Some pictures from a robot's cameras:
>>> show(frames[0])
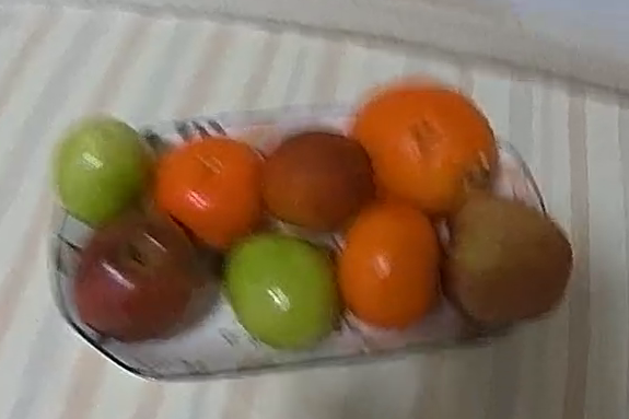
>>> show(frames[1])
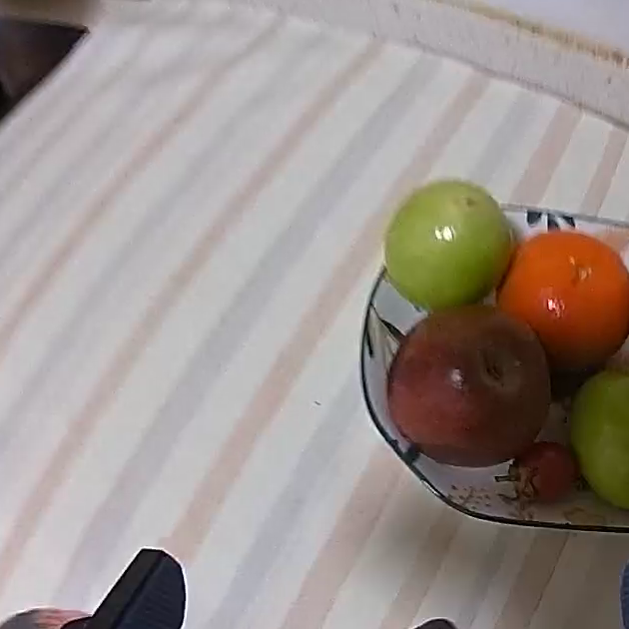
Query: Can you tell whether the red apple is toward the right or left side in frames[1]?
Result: right
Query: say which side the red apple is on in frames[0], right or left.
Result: left
